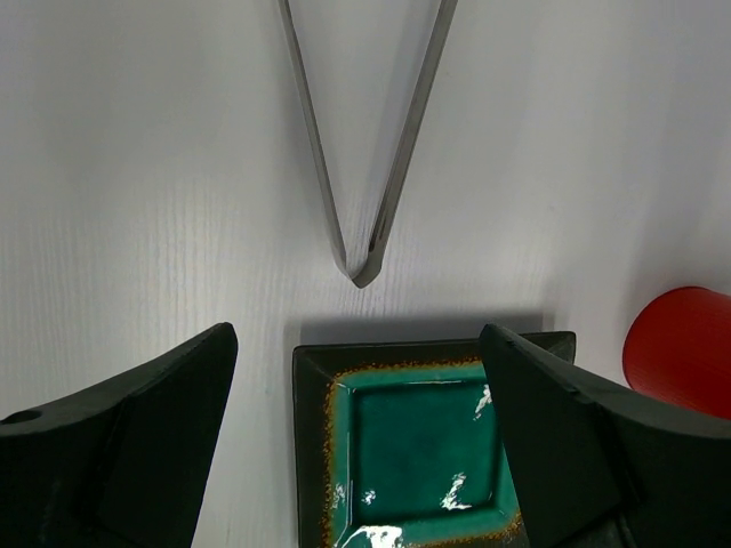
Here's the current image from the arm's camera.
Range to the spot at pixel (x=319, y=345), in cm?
Looks like 28.9 cm.
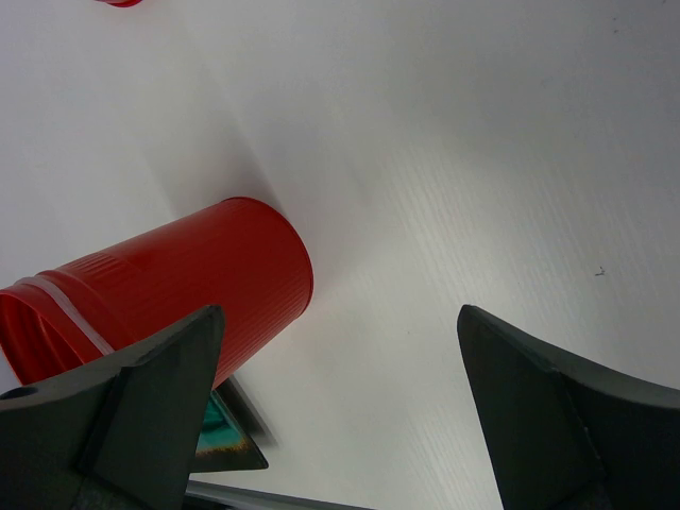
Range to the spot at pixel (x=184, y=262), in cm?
Looks like 22.5 cm.
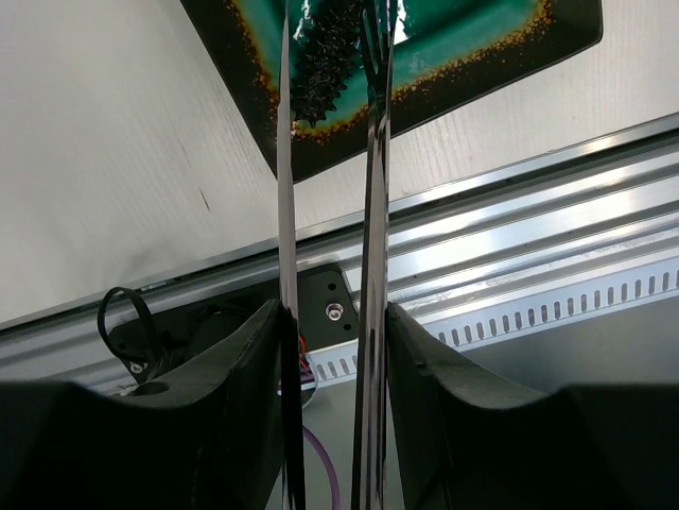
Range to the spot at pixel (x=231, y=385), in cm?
Looks like 7.8 cm.
